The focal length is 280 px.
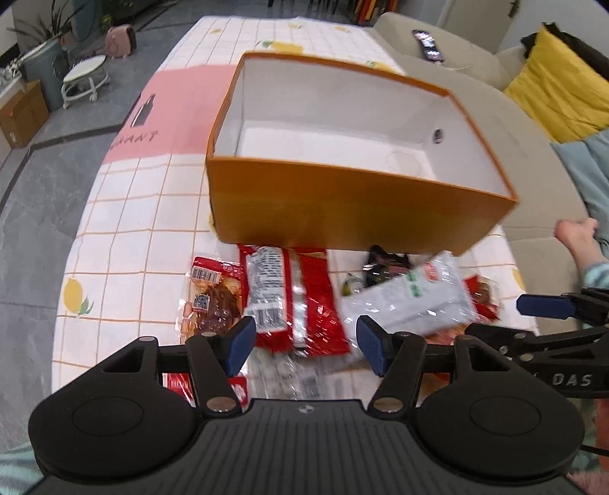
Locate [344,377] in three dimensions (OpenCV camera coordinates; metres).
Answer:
(0.035, 0.109, 0.235)

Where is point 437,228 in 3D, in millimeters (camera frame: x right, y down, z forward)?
(131, -26, 261)

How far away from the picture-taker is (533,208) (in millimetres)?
430

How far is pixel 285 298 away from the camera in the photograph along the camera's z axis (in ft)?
0.72

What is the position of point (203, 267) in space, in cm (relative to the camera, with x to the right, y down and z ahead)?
(-9.6, 1.2, 25.4)

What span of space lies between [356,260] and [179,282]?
179 millimetres

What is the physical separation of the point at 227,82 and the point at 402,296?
45.8 centimetres

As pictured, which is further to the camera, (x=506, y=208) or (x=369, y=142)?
(x=369, y=142)

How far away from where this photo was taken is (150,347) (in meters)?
0.08

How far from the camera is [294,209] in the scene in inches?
9.15

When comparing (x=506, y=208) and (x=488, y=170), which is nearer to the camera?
(x=506, y=208)

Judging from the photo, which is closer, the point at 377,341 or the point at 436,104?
the point at 377,341

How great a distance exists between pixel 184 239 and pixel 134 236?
0.06 m

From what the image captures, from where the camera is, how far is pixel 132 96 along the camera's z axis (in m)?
1.01

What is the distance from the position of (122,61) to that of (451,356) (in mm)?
2091

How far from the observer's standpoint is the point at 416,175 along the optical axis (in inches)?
14.84

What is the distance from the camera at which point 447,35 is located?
2.513 feet

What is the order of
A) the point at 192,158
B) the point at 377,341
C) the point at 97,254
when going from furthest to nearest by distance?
the point at 192,158 > the point at 97,254 > the point at 377,341

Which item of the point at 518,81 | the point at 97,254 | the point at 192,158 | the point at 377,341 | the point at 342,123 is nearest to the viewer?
the point at 377,341

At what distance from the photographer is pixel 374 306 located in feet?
0.76

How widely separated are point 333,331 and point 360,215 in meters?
0.10

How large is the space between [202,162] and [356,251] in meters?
0.22

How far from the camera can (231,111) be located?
255 mm
